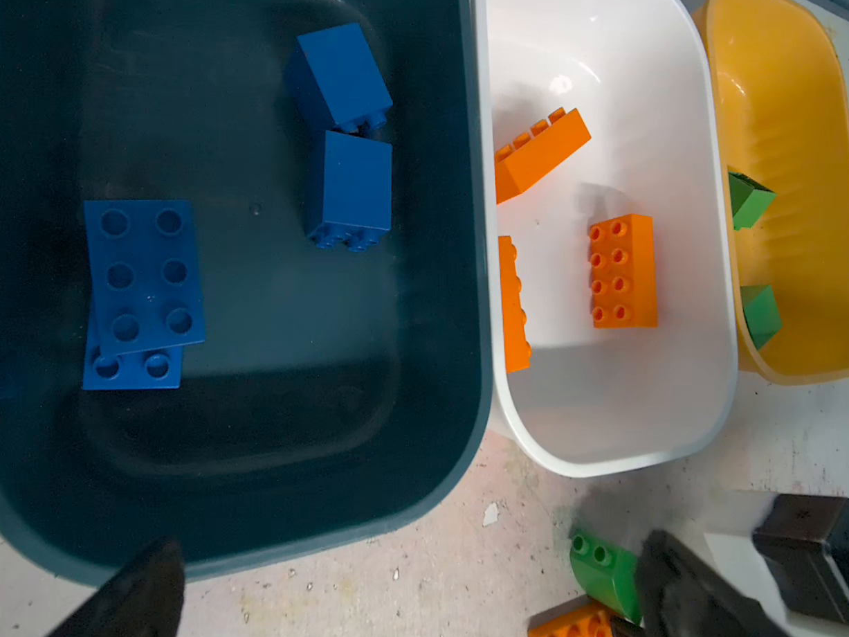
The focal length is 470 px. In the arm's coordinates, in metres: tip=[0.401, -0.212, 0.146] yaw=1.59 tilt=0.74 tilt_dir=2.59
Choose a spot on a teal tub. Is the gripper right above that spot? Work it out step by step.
Teal tub: pixel (36, 119)
Spot straight below the gripper: (274, 445)
Offset right in the image ≈ -0.090 m
Offset up in the image ≈ 0.111 m
Image right, in the arm's axes = (cos(yaw), sin(yaw)) = (cos(1.59), sin(1.59)) = (-0.019, 1.000)
Image up, in the arm's axes = (-sin(yaw), cos(yaw)) = (-1.000, -0.019)
Move = offset right · image right + offset up · image up = -0.090 · (-0.019, 1.000) + 0.111 · (-1.000, -0.019) = (-0.109, -0.092) m
Goal = tip + move = (0.401, -0.212) + (-0.109, -0.092) = (0.292, -0.304) m
Length of the move = √((-0.109)² + (-0.092)²) = 0.143 m
Lined up (within 0.02 m)? 0.143 ≥ 0.02, so no
